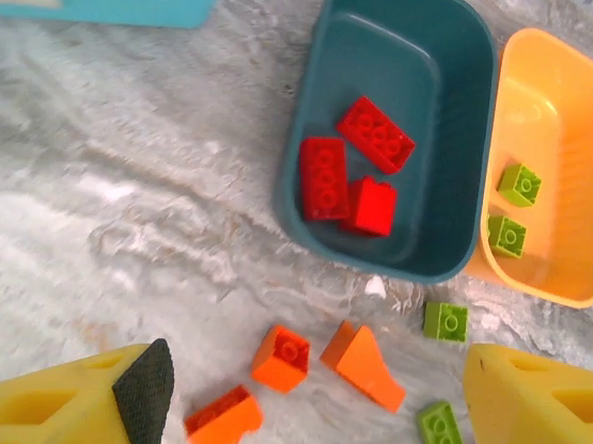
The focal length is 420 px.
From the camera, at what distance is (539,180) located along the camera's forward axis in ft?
1.350

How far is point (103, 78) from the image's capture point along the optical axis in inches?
11.81

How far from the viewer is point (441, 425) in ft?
1.185

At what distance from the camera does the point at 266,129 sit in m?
0.341

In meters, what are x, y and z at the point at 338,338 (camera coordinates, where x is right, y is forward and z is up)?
(0.033, 0.334, -0.093)

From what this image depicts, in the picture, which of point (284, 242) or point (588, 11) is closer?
point (284, 242)

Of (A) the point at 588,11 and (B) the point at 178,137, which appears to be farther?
(A) the point at 588,11

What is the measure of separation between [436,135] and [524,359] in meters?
0.342

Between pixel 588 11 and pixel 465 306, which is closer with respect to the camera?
pixel 465 306

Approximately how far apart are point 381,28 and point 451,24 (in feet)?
0.203

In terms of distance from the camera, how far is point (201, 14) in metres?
0.301

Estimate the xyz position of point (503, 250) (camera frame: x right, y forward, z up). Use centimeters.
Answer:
(19.3, 38.3, -2.6)

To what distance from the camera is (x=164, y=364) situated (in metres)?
0.091

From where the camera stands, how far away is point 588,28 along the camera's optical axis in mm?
510

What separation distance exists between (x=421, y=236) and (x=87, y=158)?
0.897 ft

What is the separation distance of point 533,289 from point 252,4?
33.3 centimetres

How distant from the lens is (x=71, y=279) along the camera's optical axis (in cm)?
28.1

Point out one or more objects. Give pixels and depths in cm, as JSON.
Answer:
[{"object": "teal tub", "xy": [389, 49], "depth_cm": 38.7}]
